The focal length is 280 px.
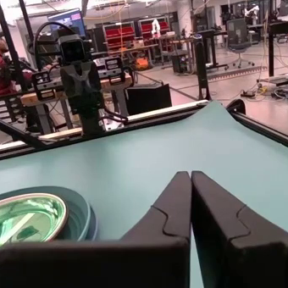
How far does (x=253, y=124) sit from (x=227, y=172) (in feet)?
0.657

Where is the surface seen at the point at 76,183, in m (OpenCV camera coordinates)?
(-0.126, 0.074, 0.531)

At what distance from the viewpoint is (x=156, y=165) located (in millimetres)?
536

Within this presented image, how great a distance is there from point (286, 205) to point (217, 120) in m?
0.380

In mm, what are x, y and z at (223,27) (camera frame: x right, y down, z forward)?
(1339, -1967, 4596)

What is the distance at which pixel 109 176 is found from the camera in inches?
20.75

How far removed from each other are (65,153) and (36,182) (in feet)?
0.453

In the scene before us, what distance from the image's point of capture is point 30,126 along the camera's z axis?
2339 millimetres

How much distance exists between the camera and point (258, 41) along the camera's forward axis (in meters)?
4.807

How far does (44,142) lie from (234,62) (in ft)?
15.726

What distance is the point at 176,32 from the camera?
4.785m

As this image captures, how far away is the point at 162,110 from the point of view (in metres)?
0.871

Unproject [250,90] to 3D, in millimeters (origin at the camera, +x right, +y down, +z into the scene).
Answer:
(1523, -771, 3879)

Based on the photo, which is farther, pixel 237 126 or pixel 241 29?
pixel 241 29

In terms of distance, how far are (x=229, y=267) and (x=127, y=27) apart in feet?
16.662

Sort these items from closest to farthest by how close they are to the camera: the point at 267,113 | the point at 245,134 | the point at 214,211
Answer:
1. the point at 214,211
2. the point at 245,134
3. the point at 267,113

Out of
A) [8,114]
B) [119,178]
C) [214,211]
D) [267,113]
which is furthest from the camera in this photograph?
[267,113]

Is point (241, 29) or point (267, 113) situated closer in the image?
point (267, 113)

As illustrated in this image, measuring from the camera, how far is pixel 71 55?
23.34 inches

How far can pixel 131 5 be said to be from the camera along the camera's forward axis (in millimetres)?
4655

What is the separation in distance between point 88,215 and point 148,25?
15.958 ft

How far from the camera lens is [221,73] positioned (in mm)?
4768

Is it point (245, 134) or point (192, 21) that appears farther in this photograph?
point (192, 21)
